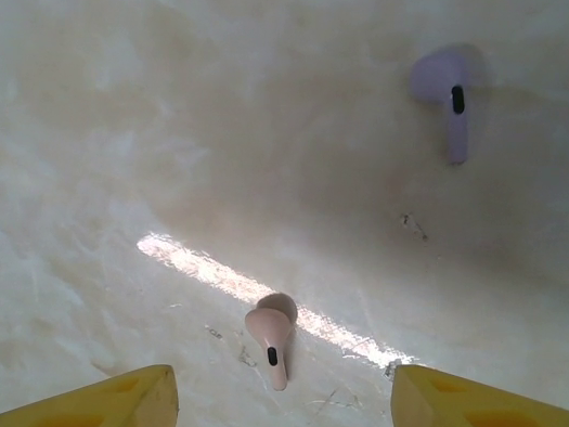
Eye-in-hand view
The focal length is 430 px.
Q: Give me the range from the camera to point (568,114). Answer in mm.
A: 123 mm.
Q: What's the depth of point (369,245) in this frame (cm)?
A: 14.4 cm.
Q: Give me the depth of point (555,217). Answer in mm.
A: 128 mm.
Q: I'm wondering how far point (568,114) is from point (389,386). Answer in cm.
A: 10.4 cm.
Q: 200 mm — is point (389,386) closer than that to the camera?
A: Yes.
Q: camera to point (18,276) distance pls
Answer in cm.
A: 18.7 cm.
